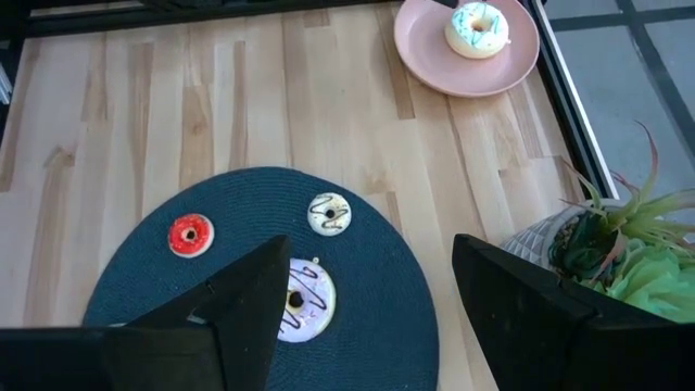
**Question:** Which side of the small cream donut near (476, 32), left or right in the camera view, faces away from the white donut near (329, 215)?
**Answer:** right

**Question:** If the camera panned left, would the small cream donut near (476, 32)'s distance from the centre of the view grow?
**Answer:** yes

